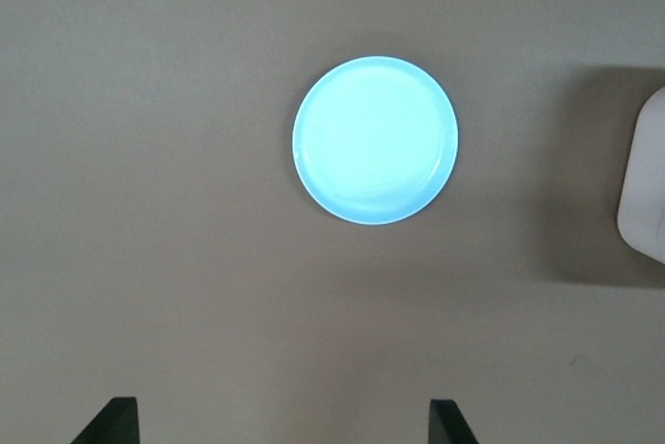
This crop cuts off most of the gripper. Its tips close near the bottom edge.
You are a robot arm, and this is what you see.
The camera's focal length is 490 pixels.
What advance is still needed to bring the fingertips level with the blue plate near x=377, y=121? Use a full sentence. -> The fingertips would draw level with the blue plate near x=377, y=121 after a forward move of 0.411 m.
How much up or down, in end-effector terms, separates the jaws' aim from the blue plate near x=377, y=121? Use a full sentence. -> From the hand camera's perspective, the blue plate near x=377, y=121 is offset from the gripper centerline by 0.162 m up.
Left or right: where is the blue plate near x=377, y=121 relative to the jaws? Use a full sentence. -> With respect to the fingers, the blue plate near x=377, y=121 is located on the right.
